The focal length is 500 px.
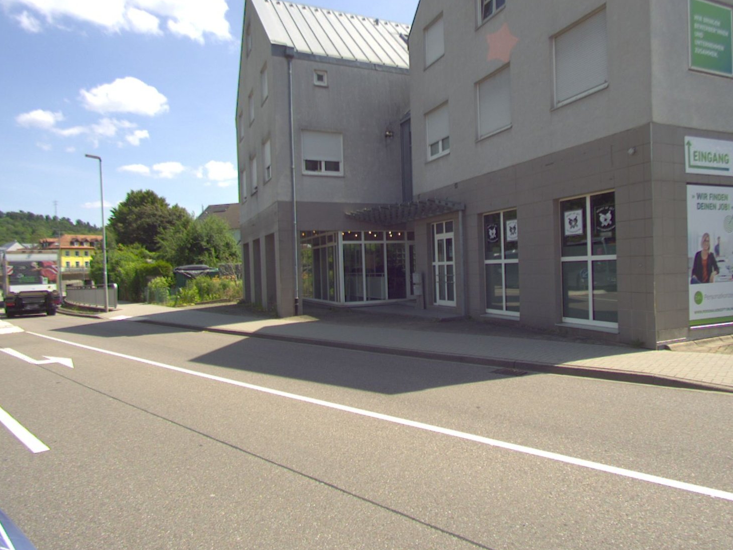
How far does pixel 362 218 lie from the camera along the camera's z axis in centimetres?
1679

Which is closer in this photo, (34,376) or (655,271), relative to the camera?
(655,271)

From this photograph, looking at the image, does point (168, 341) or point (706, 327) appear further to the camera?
point (168, 341)

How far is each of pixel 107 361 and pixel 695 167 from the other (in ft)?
37.5

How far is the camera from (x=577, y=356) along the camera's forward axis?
7.86 meters

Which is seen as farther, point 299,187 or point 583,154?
point 299,187

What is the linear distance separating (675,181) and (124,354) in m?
11.2

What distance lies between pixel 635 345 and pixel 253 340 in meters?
8.88

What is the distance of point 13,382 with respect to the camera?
8113 millimetres

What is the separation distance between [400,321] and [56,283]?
24.1 m

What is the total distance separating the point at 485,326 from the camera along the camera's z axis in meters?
12.2

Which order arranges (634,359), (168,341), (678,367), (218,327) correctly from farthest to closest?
1. (218,327)
2. (168,341)
3. (634,359)
4. (678,367)

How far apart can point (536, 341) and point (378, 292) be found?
9.33 meters

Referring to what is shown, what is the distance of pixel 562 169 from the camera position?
9.89m

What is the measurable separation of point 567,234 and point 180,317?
15875 mm

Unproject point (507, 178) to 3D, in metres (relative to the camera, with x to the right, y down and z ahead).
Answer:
(3.31, -2.20, 11.53)

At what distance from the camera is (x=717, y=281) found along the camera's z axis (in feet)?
28.2

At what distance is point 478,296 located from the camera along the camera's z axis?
1285 centimetres

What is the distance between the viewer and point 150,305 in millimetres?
31160

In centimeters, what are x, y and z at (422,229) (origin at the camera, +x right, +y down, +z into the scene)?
(175, -139, 1553)

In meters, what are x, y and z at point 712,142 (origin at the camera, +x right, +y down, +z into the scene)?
(6.13, -2.28, 8.55)

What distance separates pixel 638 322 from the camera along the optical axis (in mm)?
8369

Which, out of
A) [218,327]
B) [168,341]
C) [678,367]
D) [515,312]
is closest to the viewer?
[678,367]
